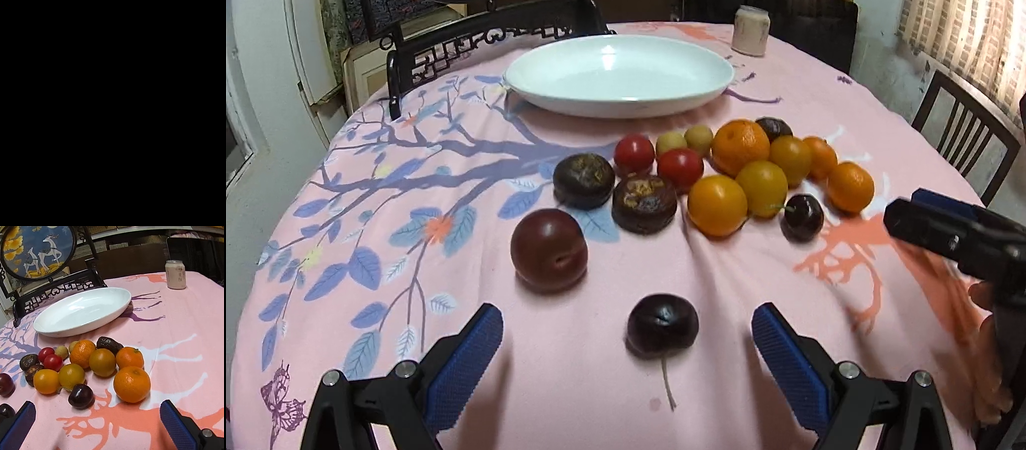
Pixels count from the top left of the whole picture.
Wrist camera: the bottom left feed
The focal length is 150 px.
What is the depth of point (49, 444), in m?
0.144
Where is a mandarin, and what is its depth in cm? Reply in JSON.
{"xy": [131, 384], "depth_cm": 14.8}
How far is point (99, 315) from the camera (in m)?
0.345
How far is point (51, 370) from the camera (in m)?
0.207
